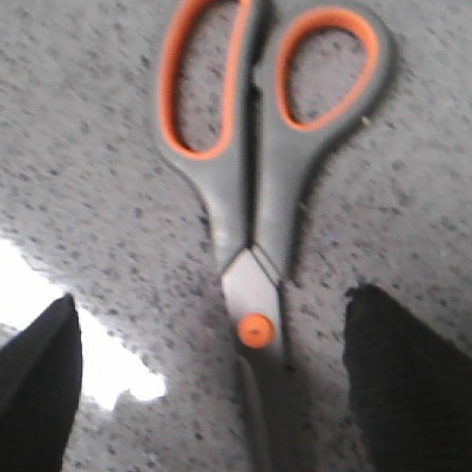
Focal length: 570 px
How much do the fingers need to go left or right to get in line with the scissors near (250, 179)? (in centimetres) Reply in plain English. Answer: Seen from the wrist camera, the scissors near (250, 179) is offset from the fingertips by 1.1cm to the right.
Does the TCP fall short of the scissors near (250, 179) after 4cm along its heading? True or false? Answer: True.
